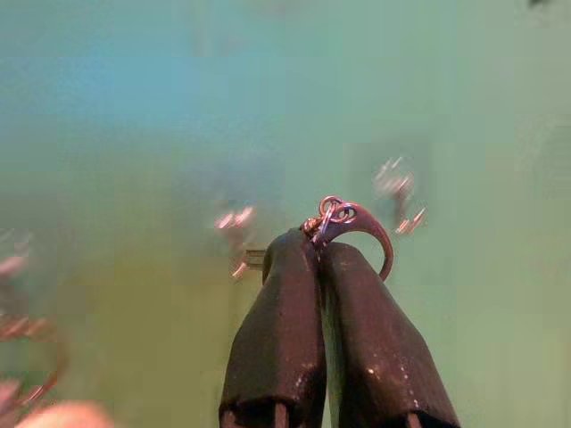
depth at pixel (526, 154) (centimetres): 21.8
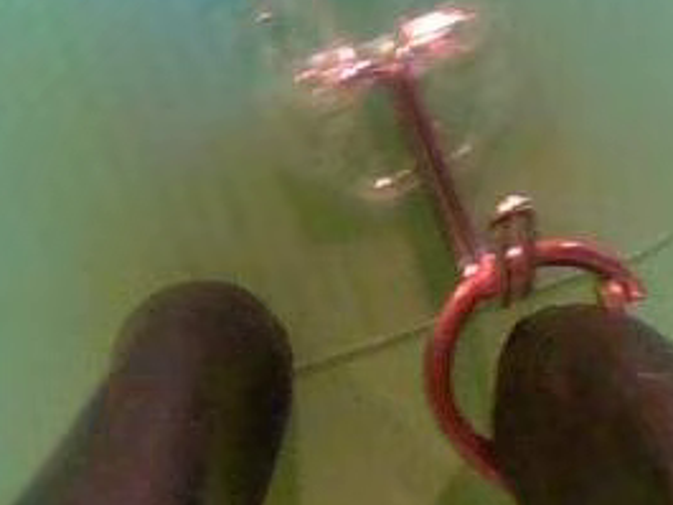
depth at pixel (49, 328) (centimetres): 10.4
